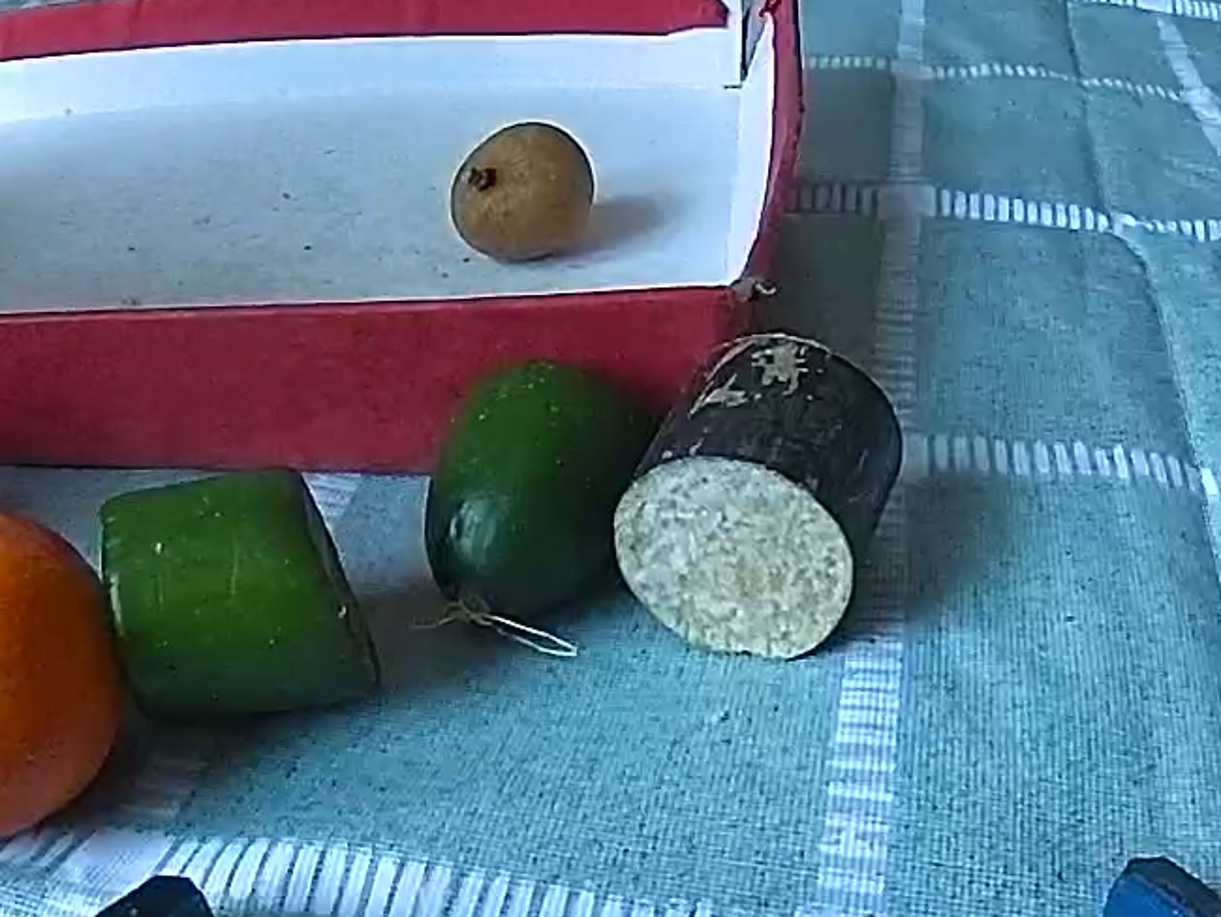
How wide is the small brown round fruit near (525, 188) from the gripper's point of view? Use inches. 1.2
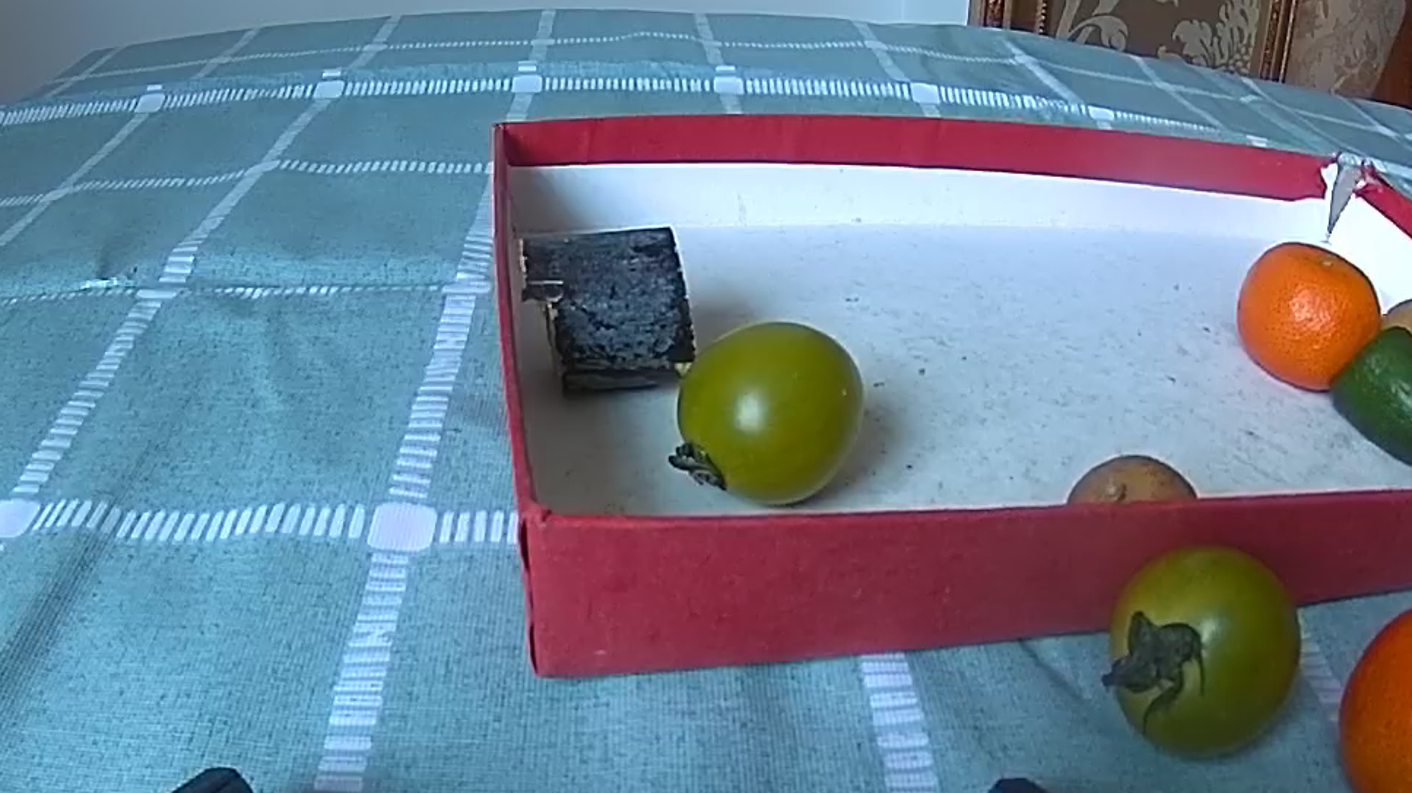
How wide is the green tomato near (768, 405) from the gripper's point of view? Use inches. 1.3
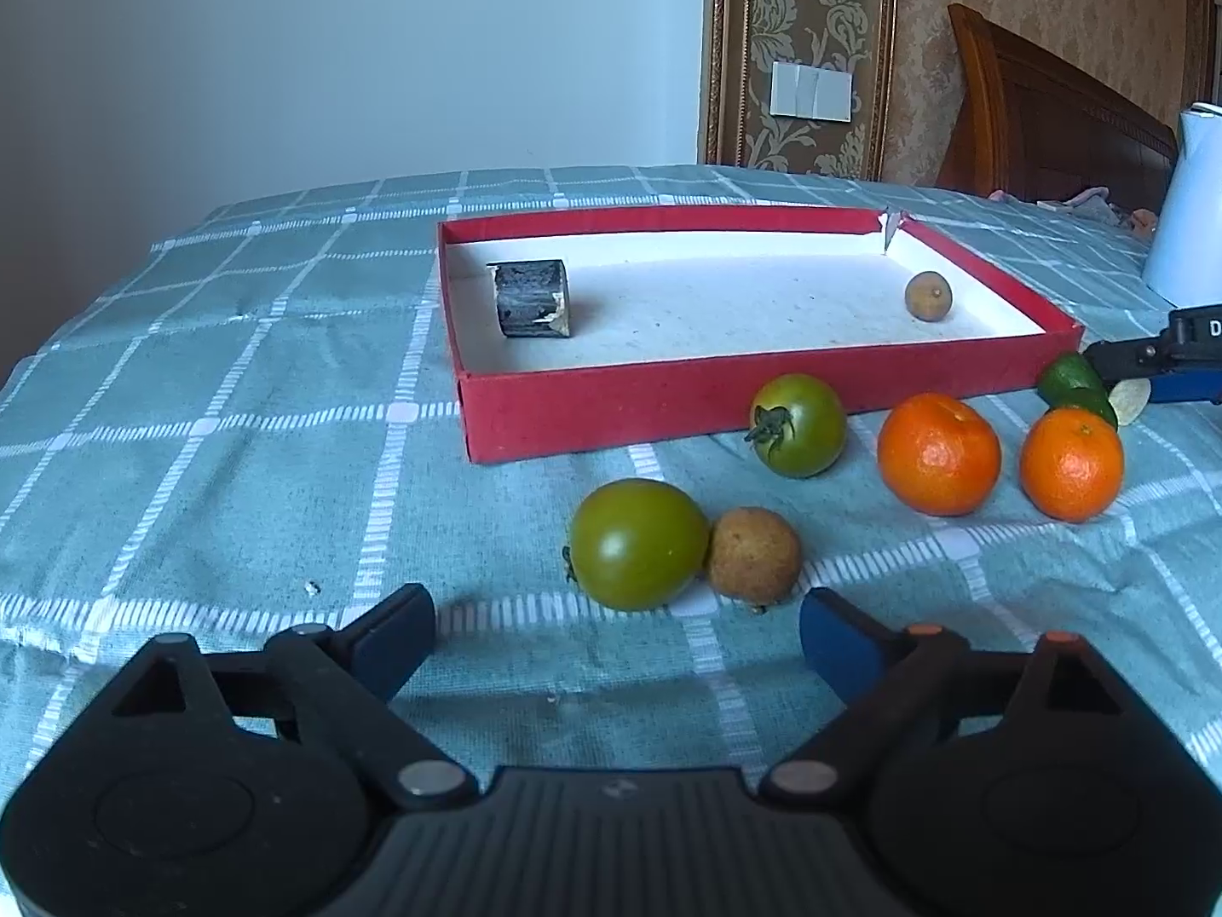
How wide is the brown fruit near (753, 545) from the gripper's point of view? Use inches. 1.0
